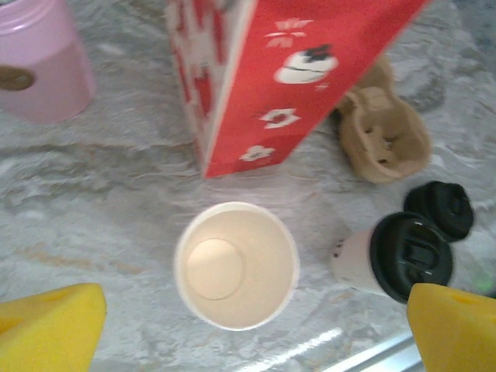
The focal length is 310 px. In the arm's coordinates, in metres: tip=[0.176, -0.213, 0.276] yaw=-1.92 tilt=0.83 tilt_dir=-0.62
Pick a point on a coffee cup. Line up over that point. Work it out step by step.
Coffee cup: at (236, 265)
Where the gripper would land: (191, 295)
Offset right in the image ≈ 0.044 m
Offset up in the image ≈ 0.030 m
Image right, in the arm's axes = (cos(yaw), sin(yaw)) = (cos(-1.92), sin(-1.92)) = (-0.342, -0.940)
Image up, in the arm's axes = (-sin(yaw), cos(yaw)) = (0.940, -0.342)
Move = offset right × image right + offset up × image up = 0.044 × (-0.342, -0.940) + 0.030 × (0.940, -0.342) = (0.013, -0.052) m
New position = tip + move = (0.176, -0.213) + (0.013, -0.052) = (0.189, -0.265) m
Distance to move = √(0.013² + (-0.052)²) = 0.054 m
Lined up before moving (within 0.02 m)? 0.054 ≥ 0.02, so no
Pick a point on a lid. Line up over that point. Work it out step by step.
Lid: at (411, 253)
Where the gripper would land: (191, 295)
Offset right in the image ≈ 0.187 m
Offset up in the image ≈ 0.036 m
Image right, in the arm's axes = (cos(yaw), sin(yaw)) = (cos(-1.92), sin(-1.92)) = (-0.342, -0.940)
Image up, in the arm's axes = (-sin(yaw), cos(yaw)) = (0.940, -0.342)
Move = offset right × image right + offset up × image up = 0.187 × (-0.342, -0.940) + 0.036 × (0.940, -0.342) = (-0.030, -0.188) m
New position = tip + move = (0.176, -0.213) + (-0.030, -0.188) = (0.146, -0.401) m
Distance to move = √((-0.030)² + (-0.188)²) = 0.190 m
Lined up before moving (within 0.02 m)? 0.190 ≥ 0.02, so no
